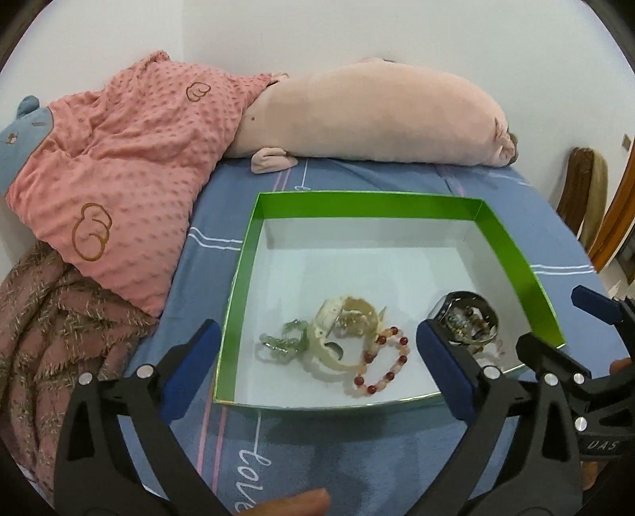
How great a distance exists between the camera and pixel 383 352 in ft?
0.666

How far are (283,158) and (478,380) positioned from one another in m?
0.445

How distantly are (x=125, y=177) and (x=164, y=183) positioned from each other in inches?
2.55

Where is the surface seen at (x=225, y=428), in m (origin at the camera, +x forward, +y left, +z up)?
(0.153, 0.076, -0.146)

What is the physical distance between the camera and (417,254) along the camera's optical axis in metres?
0.288

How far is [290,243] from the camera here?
0.962 feet

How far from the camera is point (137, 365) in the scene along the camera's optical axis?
0.180 metres

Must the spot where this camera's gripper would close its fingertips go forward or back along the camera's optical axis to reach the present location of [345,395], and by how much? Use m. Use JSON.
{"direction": "forward", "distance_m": 0.047}

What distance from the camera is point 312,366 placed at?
0.196 meters

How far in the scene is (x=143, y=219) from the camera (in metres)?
0.218

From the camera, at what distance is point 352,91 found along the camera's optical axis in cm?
37.9

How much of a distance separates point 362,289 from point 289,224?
0.359 ft

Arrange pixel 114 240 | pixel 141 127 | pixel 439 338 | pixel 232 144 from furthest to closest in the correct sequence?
1. pixel 232 144
2. pixel 141 127
3. pixel 114 240
4. pixel 439 338

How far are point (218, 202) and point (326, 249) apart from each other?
19.9cm

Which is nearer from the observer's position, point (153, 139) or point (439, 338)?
point (439, 338)

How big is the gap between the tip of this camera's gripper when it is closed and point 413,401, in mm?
79

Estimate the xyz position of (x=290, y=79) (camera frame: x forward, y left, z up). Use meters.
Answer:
(0.439, 0.060, 0.384)

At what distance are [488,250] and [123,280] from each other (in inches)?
16.09

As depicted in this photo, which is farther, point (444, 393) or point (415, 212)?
point (415, 212)

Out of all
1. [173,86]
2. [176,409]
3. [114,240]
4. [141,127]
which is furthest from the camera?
[173,86]

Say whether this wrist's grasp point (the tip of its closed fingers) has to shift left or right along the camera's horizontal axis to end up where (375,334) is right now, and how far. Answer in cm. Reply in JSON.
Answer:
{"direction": "right", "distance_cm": 5.0}

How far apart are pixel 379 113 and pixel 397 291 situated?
319mm

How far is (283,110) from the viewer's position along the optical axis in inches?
15.84

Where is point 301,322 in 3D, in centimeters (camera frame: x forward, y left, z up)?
(22.2, 1.6, -6.5)

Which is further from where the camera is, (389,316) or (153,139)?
(153,139)

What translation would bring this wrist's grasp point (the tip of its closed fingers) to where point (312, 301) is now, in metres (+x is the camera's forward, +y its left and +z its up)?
(0.114, 0.005, -0.014)

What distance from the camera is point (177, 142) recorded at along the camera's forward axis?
30.6 cm
